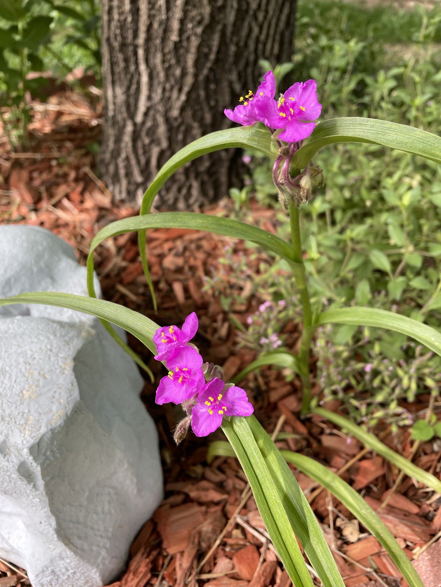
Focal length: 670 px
Operator: Which is the more distant of the green stem at pixel (305, 307) and the pink flower at pixel (291, 111)? Reply in plain English.
Robot: Looking at the green stem at pixel (305, 307) and the pink flower at pixel (291, 111), the one further back is the green stem.
Operator: I need the width of the wood chip at pixel (246, 561). In centimetres, please. Reply in plain English.
Robot: The width of the wood chip at pixel (246, 561) is 2.1 centimeters.
Operator: Tell me how far it is between the green leaf at pixel (193, 224) and the pink flower at pixel (291, 111). In centimetres, please. Reply in plain English.
Robot: The distance separating the green leaf at pixel (193, 224) and the pink flower at pixel (291, 111) is roughly 8.8 centimeters.
Operator: Depth to the green leaf at pixel (193, 224), please. In centimetres, please. Reply in plain English.
Robot: Measured from the camera, the green leaf at pixel (193, 224) is 36.5 centimeters away.
Operator: Could you tell me the width of the pink flower at pixel (291, 111)? In centimetres, please. Reply in plain English.
Robot: The pink flower at pixel (291, 111) is approximately 2.7 centimeters in width.
